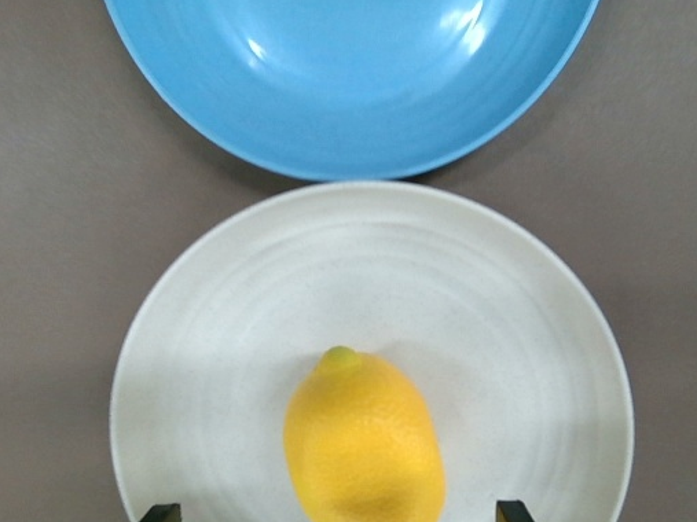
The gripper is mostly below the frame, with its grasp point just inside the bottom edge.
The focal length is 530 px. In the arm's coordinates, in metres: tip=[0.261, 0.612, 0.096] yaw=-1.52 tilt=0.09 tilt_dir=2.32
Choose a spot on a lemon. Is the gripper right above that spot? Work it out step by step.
Lemon: pixel (363, 459)
Going straight down, the gripper lands at: (350, 464)
Gap right in the picture: about 0.005 m
Gap up in the picture: about 0.002 m
Picture right, in the arm's axes = (cos(yaw), sin(yaw)) = (cos(-1.52), sin(-1.52)) = (0.051, -0.999)
Picture up, in the arm's axes = (-sin(yaw), cos(yaw)) = (0.999, 0.051)
Move = gap right * picture right + gap up * picture up = 0.005 * (0.051, -0.999) + 0.002 * (0.999, 0.051) = (0.002, -0.005) m
Goal = tip + move = (0.261, 0.612) + (0.002, -0.005) = (0.263, 0.607) m
Length of the move = sqrt(0.002^2 + (-0.005)^2) = 0.005 m
Lined up (within 0.02 m)? 0.005 < 0.02, so yes
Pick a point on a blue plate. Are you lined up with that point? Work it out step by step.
Blue plate: pixel (321, 83)
Going straight down, the gripper lands at: (350, 464)
Gap right in the picture: about -0.014 m
Gap up in the picture: about 0.146 m
Picture right, in the arm's axes = (cos(yaw), sin(yaw)) = (cos(-1.52), sin(-1.52)) = (0.051, -0.999)
Picture up, in the arm's axes = (-sin(yaw), cos(yaw)) = (0.999, 0.051)
Move = gap right * picture right + gap up * picture up = -0.014 * (0.051, -0.999) + 0.146 * (0.999, 0.051) = (0.145, 0.021) m
Goal = tip + move = (0.261, 0.612) + (0.145, 0.021) = (0.406, 0.633) m
Length of the move = sqrt(0.145^2 + 0.021^2) = 0.147 m
Lined up (within 0.02 m)? 0.147 >= 0.02, so no
